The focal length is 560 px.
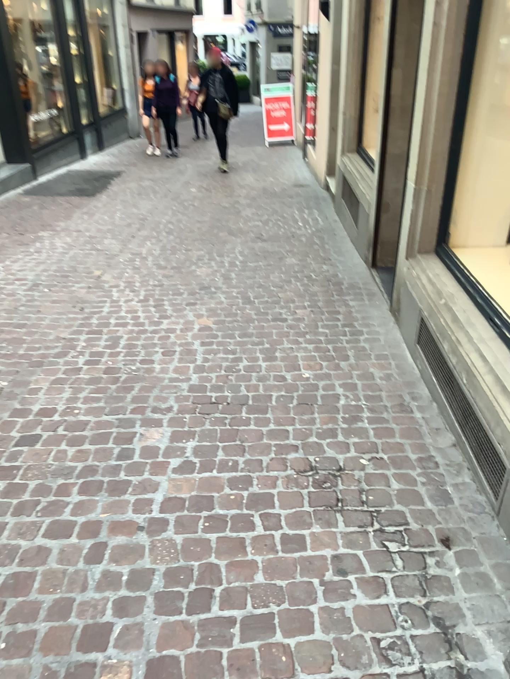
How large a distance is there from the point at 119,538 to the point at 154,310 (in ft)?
6.90

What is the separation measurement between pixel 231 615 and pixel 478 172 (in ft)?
8.03

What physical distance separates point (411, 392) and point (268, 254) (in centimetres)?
246

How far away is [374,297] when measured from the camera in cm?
389

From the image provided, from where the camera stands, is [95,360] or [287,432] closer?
[287,432]

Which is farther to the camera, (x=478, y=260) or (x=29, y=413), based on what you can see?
(x=478, y=260)

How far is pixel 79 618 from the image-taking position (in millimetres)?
1644

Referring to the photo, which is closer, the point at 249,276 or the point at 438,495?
the point at 438,495

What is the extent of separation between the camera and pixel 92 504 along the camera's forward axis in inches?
81.8

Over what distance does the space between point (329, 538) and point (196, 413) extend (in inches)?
38.0

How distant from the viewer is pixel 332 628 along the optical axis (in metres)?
1.57

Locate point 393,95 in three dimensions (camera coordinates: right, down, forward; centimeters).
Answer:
(93, -158, 375)

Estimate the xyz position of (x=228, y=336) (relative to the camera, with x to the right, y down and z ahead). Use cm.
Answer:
(-15, 3, 340)

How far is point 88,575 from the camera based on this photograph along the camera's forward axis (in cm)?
178

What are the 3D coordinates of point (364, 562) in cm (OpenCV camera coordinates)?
(35, 73, 178)

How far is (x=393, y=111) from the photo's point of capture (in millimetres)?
3771

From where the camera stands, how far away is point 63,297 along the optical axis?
4.12 metres

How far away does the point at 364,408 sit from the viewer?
262 cm

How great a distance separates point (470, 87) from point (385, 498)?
2.08 meters

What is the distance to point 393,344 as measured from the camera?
126 inches

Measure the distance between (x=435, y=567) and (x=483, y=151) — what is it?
6.90 ft

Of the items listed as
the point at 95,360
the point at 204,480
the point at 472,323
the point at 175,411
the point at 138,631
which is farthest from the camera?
the point at 95,360

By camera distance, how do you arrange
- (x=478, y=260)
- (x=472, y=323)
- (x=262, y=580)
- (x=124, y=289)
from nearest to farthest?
(x=262, y=580), (x=472, y=323), (x=478, y=260), (x=124, y=289)
